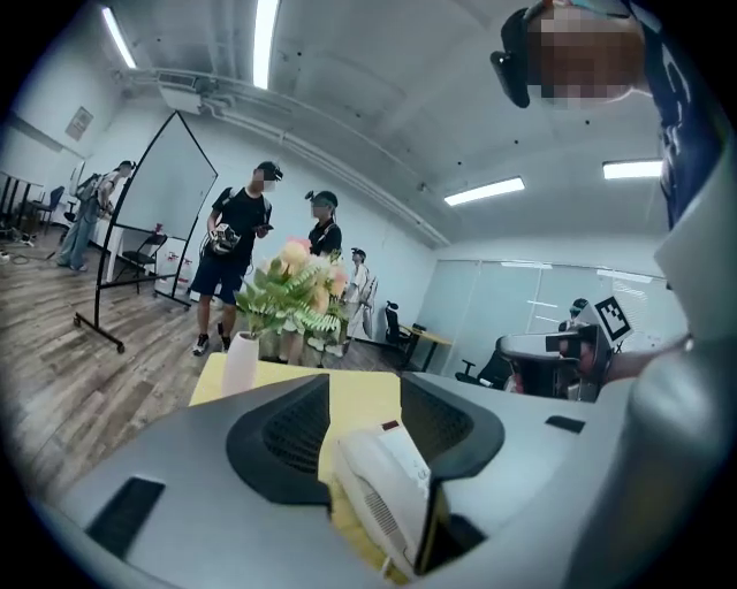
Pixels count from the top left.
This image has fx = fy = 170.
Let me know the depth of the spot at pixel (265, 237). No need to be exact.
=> about 2.6 m
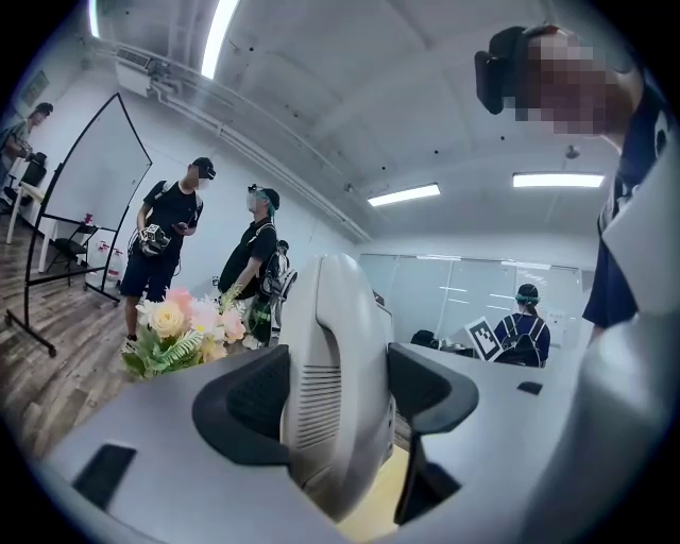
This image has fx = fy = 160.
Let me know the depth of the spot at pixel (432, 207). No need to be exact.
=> about 3.3 m
